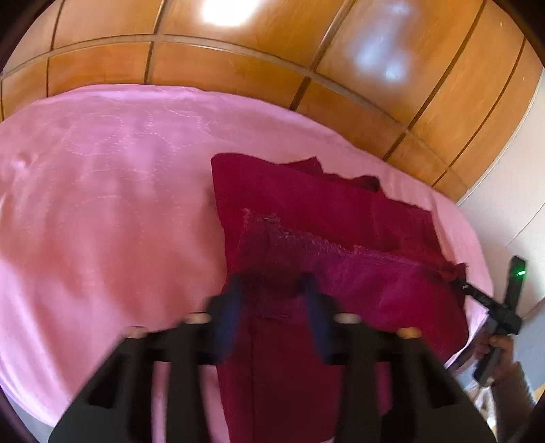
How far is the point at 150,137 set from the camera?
23.1 cm

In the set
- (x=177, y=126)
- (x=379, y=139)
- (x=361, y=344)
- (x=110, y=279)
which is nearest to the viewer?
(x=361, y=344)

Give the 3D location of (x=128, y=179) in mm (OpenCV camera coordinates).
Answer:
(-153, -48, 181)

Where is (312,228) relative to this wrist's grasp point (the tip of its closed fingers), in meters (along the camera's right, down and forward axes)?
(0.042, -0.031, 0.083)

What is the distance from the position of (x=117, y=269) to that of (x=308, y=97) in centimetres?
54.2

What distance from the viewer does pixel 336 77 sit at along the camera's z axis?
42.0 cm

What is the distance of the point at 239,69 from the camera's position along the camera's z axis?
1.254ft

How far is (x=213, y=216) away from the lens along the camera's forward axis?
197 millimetres

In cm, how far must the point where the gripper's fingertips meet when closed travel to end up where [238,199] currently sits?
9.4

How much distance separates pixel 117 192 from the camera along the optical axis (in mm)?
167

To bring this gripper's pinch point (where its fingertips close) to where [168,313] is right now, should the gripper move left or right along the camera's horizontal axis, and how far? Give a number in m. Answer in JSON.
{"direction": "left", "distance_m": 0.074}

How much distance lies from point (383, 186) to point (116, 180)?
19.22 inches

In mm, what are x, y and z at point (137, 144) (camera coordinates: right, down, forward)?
(-174, -103, 214)

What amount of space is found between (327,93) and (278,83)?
136 mm

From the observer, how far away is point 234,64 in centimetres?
36.8

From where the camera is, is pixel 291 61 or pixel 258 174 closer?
pixel 258 174

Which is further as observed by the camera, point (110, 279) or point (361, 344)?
point (110, 279)

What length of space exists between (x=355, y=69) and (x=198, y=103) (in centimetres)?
40.1

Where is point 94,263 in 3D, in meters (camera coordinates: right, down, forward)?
(-0.141, 0.031, 0.120)

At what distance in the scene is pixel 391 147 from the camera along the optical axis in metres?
0.61

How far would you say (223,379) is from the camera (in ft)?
0.35

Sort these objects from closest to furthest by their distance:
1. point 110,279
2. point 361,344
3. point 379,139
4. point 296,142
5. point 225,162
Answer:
point 361,344, point 110,279, point 225,162, point 296,142, point 379,139

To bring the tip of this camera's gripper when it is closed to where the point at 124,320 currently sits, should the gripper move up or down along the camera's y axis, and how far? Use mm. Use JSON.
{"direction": "down", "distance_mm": 32}

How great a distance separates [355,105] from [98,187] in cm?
60.8

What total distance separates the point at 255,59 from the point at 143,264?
1.544ft

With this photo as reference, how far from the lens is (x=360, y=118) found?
1.722 ft

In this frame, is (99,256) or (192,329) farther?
(99,256)
